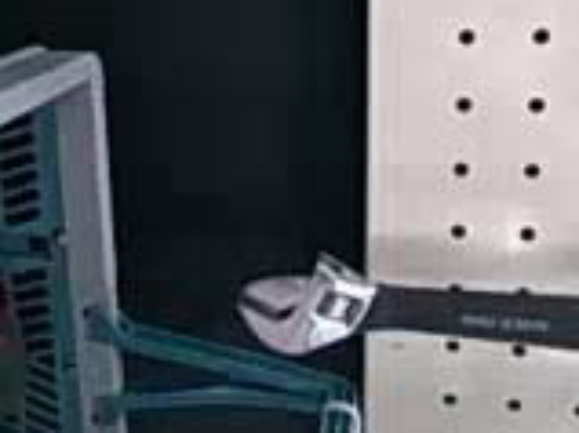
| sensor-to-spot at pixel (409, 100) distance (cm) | 36.2 |
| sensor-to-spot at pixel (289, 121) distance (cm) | 43.0 |
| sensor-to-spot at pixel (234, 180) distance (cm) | 45.0 |
